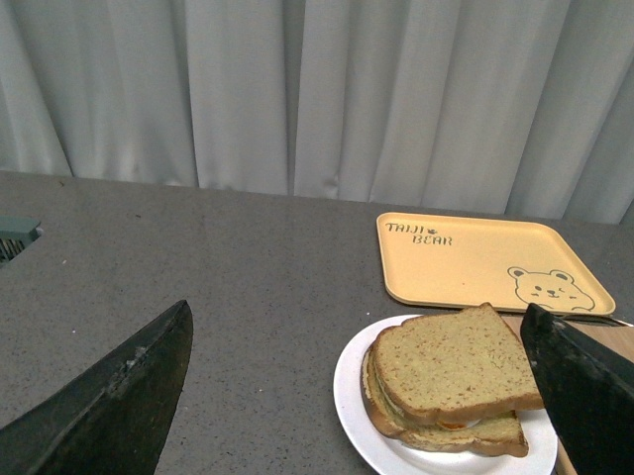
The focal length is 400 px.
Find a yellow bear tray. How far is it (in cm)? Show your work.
Pixel: (443, 261)
Opposite edges: (382, 257), (589, 271)
Span in the image = sqrt((589 - 382)^2 + (271 - 257)^2) = 207 px
True span ≈ 31.5 cm
Distance from the camera = focal length * true span / span in the image = 400 * 31.5 / 207 = 60.9 cm
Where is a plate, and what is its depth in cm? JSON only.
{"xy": [386, 454], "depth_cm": 32.4}
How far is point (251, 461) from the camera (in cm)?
33.6
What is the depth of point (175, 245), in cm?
60.4
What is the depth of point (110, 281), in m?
0.53
